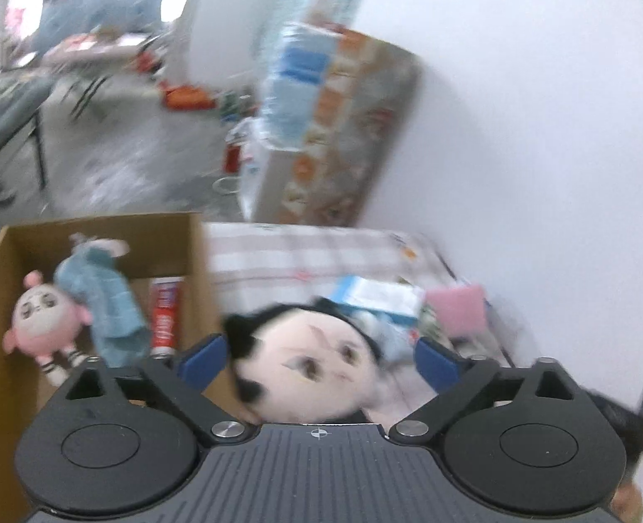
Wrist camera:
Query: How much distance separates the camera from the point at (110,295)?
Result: ~29.2 centimetres
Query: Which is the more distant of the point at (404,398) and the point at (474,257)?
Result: The point at (474,257)
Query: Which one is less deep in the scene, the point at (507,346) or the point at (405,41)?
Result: The point at (507,346)
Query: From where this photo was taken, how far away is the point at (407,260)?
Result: ~58.7 centimetres
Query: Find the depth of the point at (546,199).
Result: ~42.8 centimetres
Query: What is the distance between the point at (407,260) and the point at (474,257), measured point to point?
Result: ~14.3 centimetres
